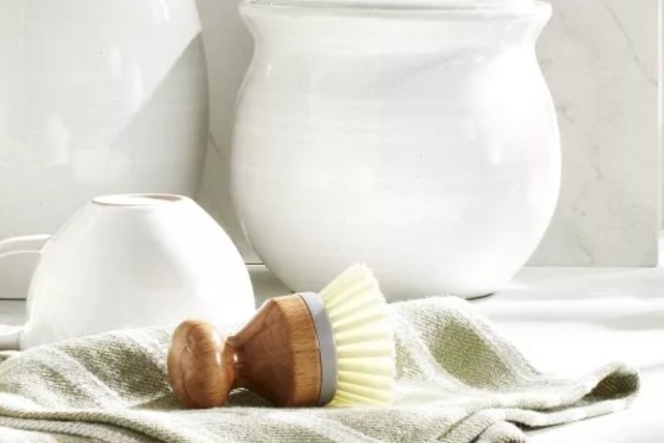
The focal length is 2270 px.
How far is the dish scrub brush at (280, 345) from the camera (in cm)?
101.3
